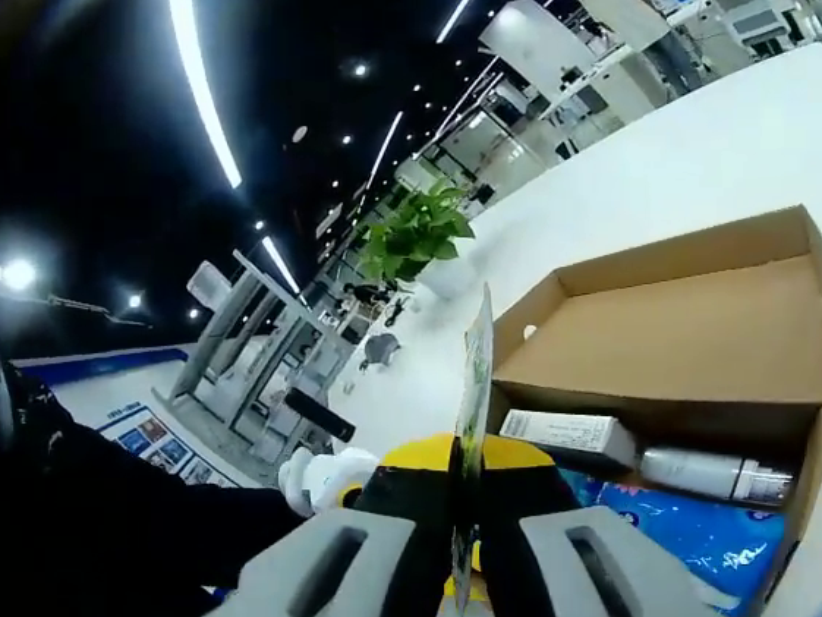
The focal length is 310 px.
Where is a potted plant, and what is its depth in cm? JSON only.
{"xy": [411, 239], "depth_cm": 78.5}
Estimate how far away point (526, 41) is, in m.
4.060
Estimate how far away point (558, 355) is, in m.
0.256
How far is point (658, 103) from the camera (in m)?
1.998
